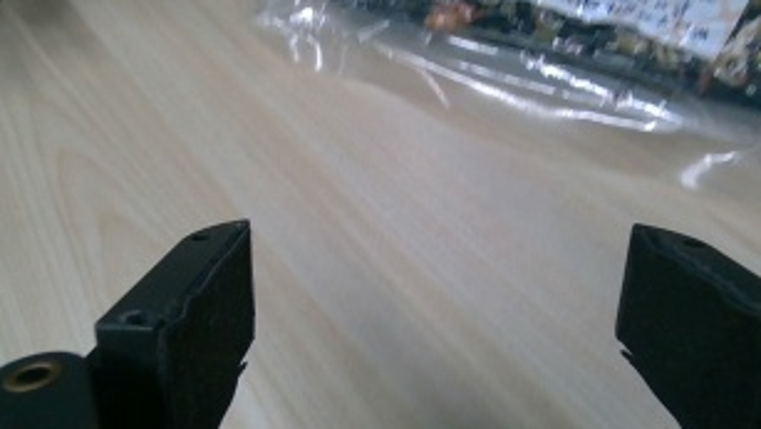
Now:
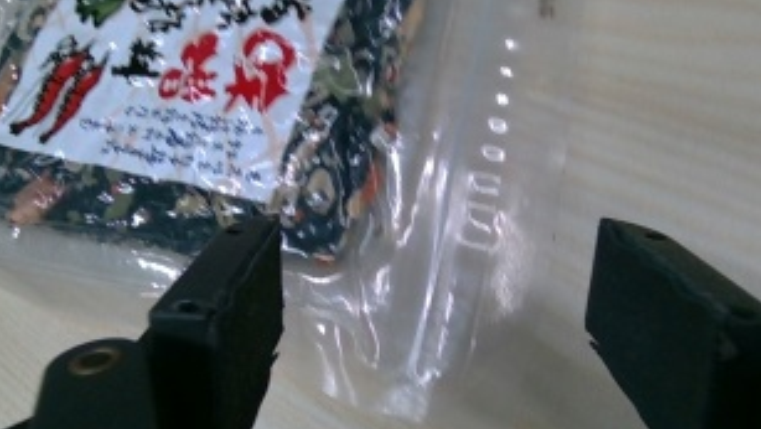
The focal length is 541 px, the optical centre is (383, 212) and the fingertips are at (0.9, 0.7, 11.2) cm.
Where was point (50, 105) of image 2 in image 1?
out of view
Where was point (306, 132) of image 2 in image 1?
[760, 10]
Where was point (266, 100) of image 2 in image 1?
out of view
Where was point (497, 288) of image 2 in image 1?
out of view
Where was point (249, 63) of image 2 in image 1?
out of view
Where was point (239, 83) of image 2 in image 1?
out of view
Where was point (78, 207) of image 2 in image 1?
[499, 27]
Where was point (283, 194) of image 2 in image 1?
[729, 57]
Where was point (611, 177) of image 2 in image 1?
out of view
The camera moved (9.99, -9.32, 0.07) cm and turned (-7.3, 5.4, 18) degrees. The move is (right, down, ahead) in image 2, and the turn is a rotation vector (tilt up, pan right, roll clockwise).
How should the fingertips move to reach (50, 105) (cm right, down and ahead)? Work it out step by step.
Match in image 1: out of view, so can't triangulate
Estimated depth ≈ 19.9 cm
Right of the camera ≈ -12.4 cm
Down from the camera ≈ -4.0 cm
From the fingertips = (right, down, depth) - fingertips = (-12.4, -4.0, 19.9) - (0.9, 0.7, 11.2) = (-13.3, -4.7, 8.7) cm
Is that point where the fingertips would close? no
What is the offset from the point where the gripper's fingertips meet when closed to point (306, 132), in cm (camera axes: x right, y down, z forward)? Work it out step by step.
Match in image 1: (760, 10)
Lens distortion: small
Without the rotation = (760, 10) rotated by (7.3, -5.4, -18) degrees = (622, -162)
Parallax in x = 622 - 306 = 316 px
Pixels from centre = 622 - 383 = 239 px
Depth = (focal length · move right - pixels from centre · move ahead) / parallax = (541 · 9.99 - 239 · 0.07) / 316 = (5404.59 - 16.73) / 316 = 5387.86 / 316 = 17.1 cm
Right of the camera = (x - centre x) · depth / focal length = (306 - 383) · 17.1 / 541 = -2.4 cm
Down from the camera = (y - centre y) · depth / focal length = (132 - 212) · 17.1 / 541 = -2.5 cm
From the fingertips = (right, down, depth) - fingertips = (-2.4, -2.5, 17.1) - (0.9, 0.7, 11.2) = (-3.3, -3.2, 5.9) cm
Is that point where the fingertips would close? no
